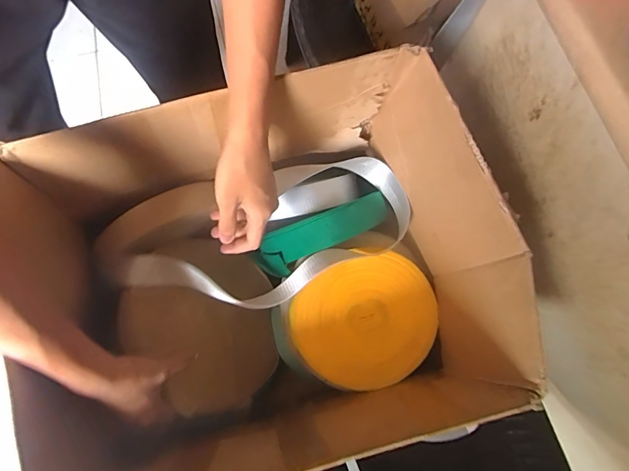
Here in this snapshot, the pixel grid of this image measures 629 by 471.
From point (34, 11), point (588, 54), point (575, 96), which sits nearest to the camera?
point (588, 54)

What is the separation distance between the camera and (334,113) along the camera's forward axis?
19.61 inches

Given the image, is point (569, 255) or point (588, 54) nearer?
point (588, 54)

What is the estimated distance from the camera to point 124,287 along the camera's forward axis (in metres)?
0.483

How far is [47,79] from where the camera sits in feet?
1.810

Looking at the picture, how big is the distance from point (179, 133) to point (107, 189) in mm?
122

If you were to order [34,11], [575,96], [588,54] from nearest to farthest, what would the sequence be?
[588,54] → [575,96] → [34,11]

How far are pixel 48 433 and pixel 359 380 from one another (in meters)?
0.331

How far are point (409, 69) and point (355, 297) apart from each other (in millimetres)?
272

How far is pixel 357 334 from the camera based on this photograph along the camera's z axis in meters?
0.519

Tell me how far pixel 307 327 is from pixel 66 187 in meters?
0.325

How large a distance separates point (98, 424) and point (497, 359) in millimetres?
396

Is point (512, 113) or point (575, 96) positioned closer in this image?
point (575, 96)

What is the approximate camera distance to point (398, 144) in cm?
51.7

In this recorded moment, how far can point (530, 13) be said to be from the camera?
0.415 meters

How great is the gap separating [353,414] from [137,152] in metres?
0.373

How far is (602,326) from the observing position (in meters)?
0.406

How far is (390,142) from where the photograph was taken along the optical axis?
21.03 inches

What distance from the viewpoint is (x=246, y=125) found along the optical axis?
375 millimetres

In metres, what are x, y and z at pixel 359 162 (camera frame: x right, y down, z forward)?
(0.059, -0.097, 0.559)

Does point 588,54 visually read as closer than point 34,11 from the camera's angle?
Yes

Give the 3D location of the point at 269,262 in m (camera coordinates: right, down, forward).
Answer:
(-0.063, 0.037, 0.563)

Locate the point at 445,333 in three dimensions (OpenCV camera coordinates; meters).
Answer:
(0.161, 0.122, 0.527)
